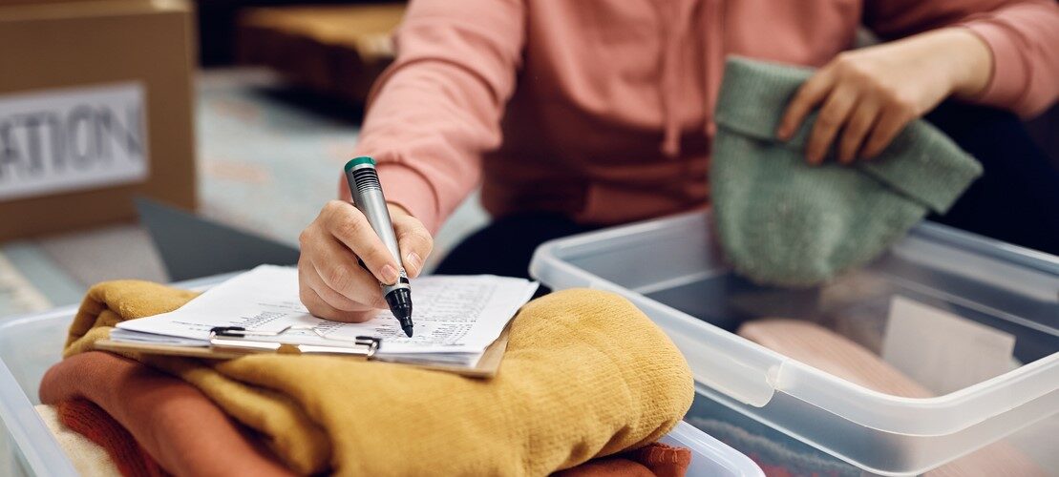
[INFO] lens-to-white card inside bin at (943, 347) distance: 1136 mm
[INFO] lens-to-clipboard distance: 783 mm
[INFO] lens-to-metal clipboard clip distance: 778 mm
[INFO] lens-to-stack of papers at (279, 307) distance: 887 mm
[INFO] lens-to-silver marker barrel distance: 859 mm
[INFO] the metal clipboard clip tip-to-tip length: 93 mm
